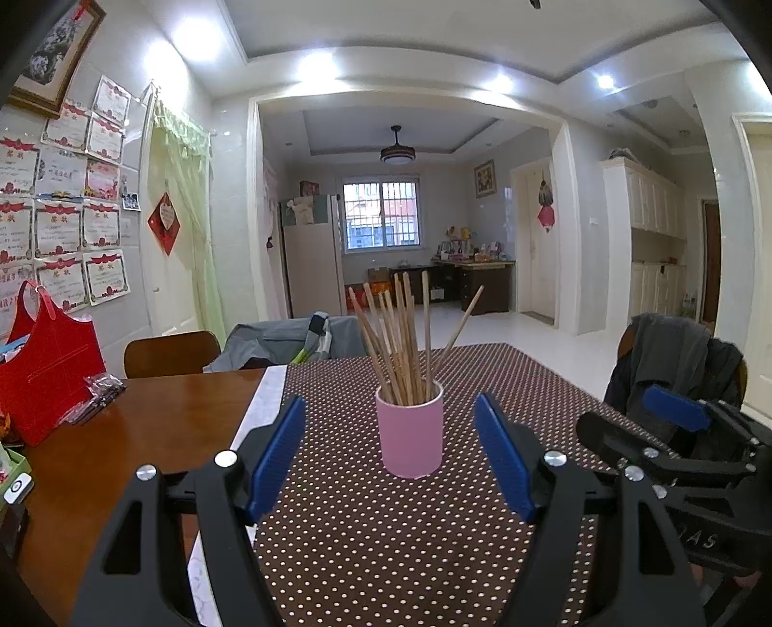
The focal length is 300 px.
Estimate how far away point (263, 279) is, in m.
2.293
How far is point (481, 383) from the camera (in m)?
0.584
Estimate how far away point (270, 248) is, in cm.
272.6
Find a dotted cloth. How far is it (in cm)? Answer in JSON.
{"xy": [357, 545], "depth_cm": 24.1}
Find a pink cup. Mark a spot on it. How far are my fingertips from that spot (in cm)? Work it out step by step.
Where the fingertips would meet: at (388, 400), depth ≈ 13.1 cm
Pink cup: at (411, 432), depth ≈ 32.5 cm
Forward = object depth - fingertip depth = 32.5 - 13.1 = 19.4 cm
Right of the fingertips ≈ 2.6 cm
Down from the fingertips ≈ 9.1 cm
Total distance = √(forward² + right² + down²) = √(19.4² + 2.6² + 9.1²) = 21.6 cm
